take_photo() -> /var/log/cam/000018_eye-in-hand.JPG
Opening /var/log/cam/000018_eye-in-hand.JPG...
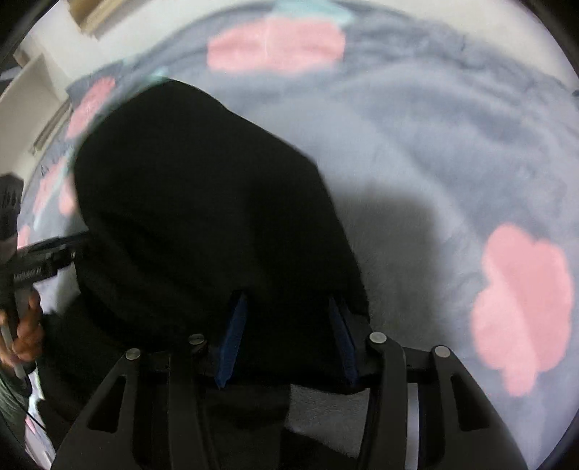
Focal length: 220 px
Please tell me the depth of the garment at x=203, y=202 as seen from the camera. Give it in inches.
5.1

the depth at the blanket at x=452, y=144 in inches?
5.2

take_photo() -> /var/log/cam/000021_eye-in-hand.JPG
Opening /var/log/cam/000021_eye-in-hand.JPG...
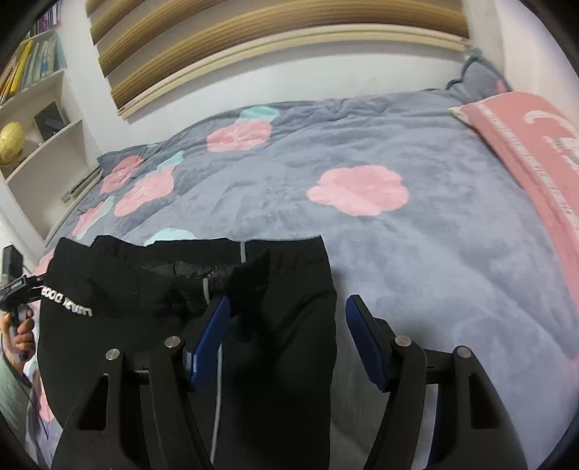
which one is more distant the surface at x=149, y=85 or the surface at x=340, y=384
surface at x=149, y=85

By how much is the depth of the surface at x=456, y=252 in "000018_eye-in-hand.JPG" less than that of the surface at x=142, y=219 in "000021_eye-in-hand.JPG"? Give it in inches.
12.4

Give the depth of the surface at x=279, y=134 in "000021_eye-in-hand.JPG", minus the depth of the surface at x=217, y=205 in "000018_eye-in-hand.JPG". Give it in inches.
15.9

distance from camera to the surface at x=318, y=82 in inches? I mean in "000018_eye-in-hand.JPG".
7.1

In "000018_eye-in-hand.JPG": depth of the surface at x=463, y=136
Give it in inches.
5.2

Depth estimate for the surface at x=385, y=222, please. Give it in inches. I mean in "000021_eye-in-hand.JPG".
10.4

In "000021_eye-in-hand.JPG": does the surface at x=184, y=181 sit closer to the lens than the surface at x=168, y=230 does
No.

